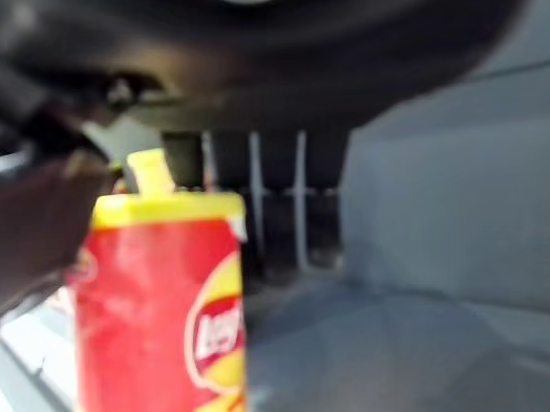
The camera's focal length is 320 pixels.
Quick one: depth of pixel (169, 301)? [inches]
~3.3 inches.
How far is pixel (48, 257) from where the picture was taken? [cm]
~6.8 centimeters.
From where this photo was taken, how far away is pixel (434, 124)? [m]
~0.279 meters.
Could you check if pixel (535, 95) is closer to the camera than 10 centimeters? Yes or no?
No.
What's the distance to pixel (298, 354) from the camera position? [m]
~0.260 meters.
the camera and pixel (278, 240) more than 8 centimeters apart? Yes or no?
Yes.
